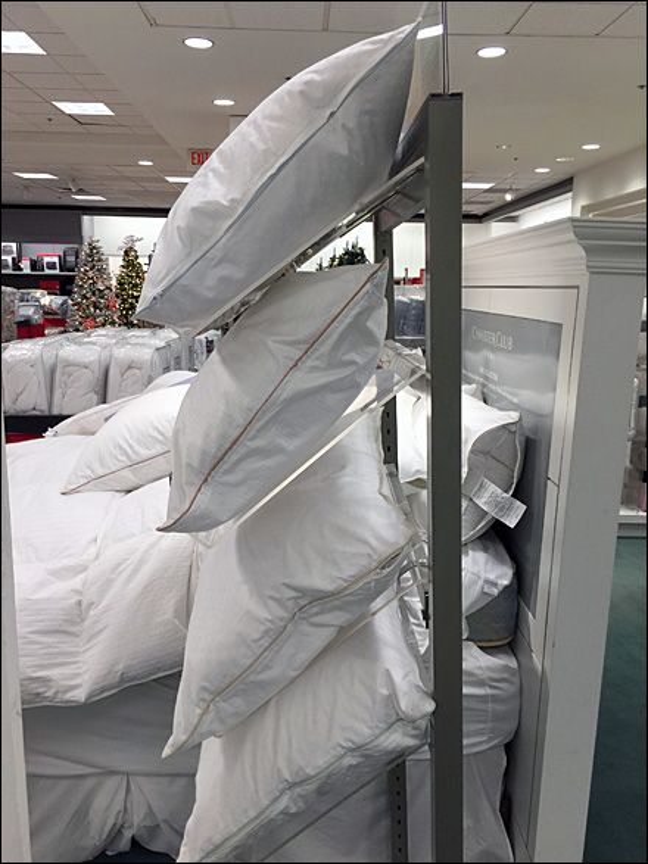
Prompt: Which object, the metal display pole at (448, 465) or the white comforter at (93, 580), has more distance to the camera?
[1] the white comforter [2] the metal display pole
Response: 1

